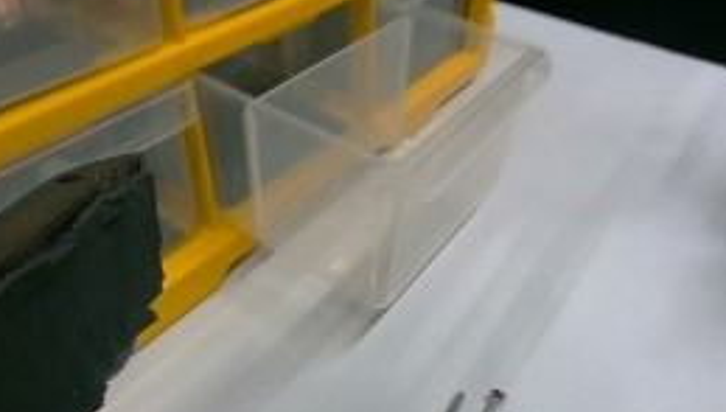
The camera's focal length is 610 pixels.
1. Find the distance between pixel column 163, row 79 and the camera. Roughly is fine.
Estimated at 0.23 m.
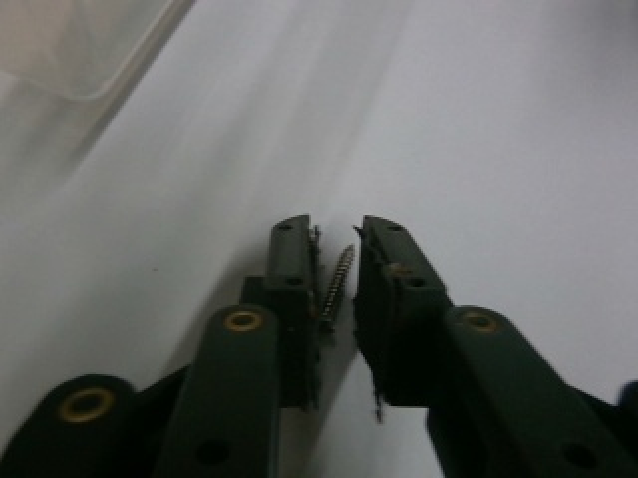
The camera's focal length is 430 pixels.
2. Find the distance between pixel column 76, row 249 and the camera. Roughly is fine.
Estimated at 0.10 m.
